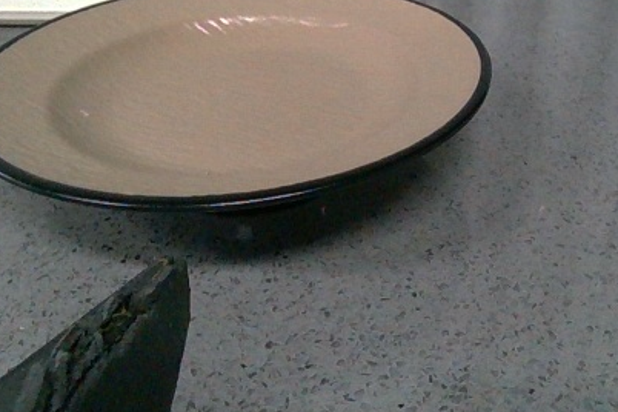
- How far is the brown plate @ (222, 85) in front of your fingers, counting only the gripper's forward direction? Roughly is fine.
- Still 0.21 m.
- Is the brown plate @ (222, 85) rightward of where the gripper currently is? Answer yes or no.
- No
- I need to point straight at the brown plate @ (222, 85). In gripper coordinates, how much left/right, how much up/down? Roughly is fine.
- The gripper should go 0.09 m left and 0.07 m down.
